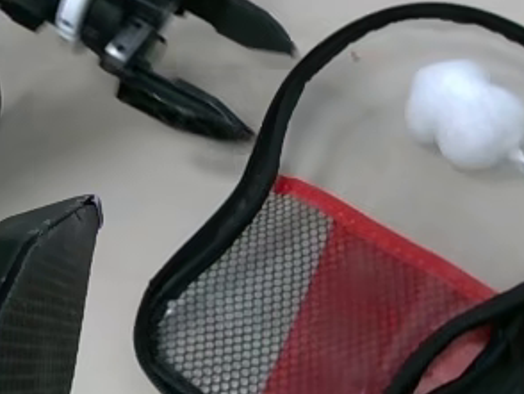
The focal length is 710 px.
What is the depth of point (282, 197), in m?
0.354
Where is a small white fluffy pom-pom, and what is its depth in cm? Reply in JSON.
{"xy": [466, 114], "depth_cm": 35.4}
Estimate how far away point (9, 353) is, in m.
0.070
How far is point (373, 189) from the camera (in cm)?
35.7
